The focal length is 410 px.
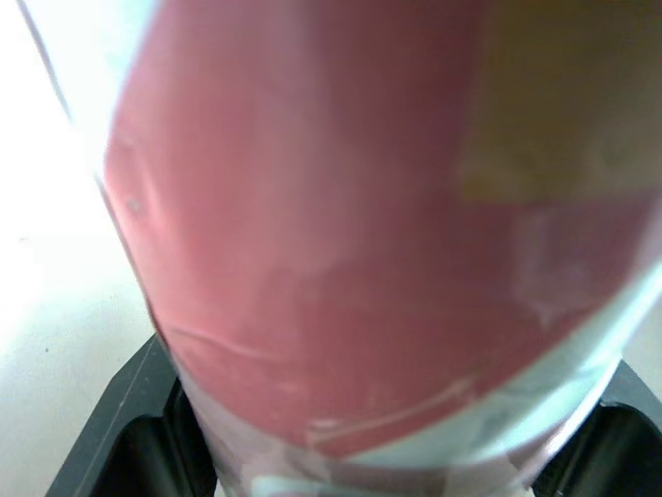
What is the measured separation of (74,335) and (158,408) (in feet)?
0.244

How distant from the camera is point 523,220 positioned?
6.0 cm

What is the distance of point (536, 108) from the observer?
58mm

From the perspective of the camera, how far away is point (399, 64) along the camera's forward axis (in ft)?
0.161

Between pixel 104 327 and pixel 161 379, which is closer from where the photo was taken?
pixel 161 379

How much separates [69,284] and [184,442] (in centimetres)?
8.3

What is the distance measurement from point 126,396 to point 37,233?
0.098m

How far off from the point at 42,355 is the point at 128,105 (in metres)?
0.092

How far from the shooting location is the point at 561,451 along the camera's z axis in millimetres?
62

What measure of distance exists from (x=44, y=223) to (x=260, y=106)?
4.70 inches

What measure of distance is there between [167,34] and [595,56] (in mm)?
61

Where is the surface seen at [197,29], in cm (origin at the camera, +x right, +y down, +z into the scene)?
(-1.7, -2.7, 5.1)

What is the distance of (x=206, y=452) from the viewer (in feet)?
0.230

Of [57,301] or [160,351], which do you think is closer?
[160,351]

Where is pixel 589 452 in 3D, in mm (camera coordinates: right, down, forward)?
(40, 32, 63)

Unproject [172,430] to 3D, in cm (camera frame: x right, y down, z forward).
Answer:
(-2.5, 2.9, 6.4)

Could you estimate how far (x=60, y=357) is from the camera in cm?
11.5

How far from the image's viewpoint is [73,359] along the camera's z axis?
11.4cm

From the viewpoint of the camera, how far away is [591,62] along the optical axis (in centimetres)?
6.1

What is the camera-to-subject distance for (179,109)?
0.176 feet
